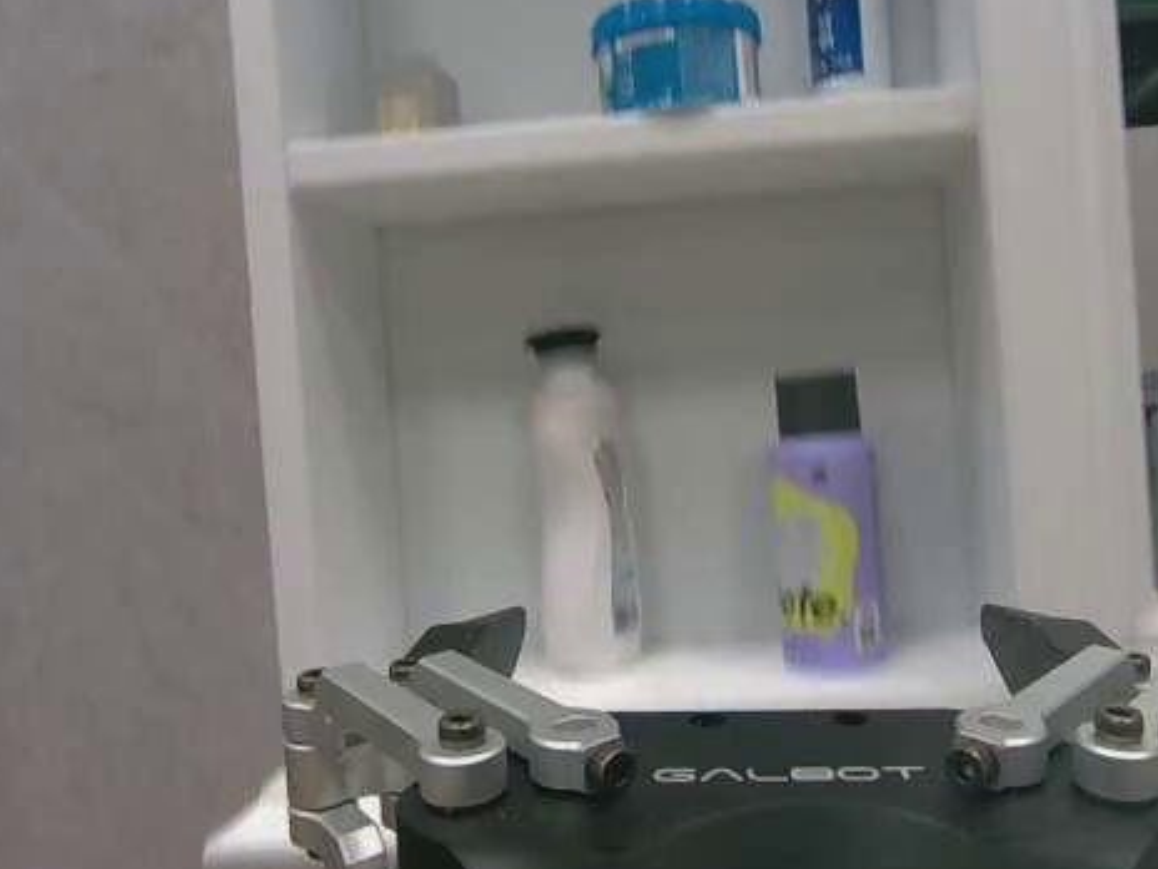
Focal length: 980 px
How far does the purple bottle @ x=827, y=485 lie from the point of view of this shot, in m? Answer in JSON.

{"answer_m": 0.406}

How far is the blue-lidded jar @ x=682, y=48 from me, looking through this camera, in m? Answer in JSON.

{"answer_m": 0.378}

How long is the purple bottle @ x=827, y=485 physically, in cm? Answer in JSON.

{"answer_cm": 12.2}

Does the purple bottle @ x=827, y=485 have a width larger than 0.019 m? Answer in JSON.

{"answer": true}

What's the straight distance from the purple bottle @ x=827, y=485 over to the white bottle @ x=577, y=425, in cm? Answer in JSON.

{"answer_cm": 11.1}

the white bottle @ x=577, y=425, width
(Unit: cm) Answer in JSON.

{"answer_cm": 3.8}

